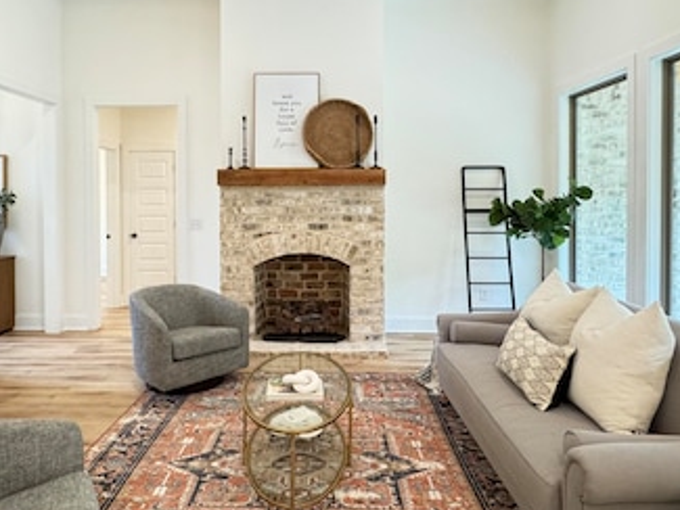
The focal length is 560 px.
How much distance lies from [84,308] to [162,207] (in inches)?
65.9

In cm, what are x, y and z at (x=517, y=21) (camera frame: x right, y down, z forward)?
(168, -225, 525)

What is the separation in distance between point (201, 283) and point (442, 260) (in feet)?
7.69

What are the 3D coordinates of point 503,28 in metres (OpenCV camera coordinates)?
(1.54, -2.19, 5.25)

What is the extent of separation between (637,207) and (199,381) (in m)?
3.25

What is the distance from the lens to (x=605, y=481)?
1.76 m

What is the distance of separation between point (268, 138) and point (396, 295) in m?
1.95

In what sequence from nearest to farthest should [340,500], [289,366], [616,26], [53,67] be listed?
[340,500] < [289,366] < [616,26] < [53,67]

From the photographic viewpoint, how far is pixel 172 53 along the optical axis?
515 centimetres

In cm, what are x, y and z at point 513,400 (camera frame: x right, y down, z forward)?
(77, 64, 267)

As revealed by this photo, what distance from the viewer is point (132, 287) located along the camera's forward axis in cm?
670

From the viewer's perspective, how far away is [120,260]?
21.8 feet

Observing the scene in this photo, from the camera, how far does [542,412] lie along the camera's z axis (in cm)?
255

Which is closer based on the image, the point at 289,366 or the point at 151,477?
the point at 151,477

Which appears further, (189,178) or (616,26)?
(189,178)

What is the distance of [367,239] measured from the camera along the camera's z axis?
4.94 meters

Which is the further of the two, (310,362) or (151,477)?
(310,362)

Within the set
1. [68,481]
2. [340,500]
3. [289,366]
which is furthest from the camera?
[289,366]

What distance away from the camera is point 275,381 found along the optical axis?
288 centimetres

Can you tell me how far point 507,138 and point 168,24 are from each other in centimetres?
347

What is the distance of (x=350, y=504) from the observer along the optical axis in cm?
253

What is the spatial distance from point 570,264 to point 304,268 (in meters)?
2.46

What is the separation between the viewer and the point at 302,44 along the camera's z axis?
15.5 ft
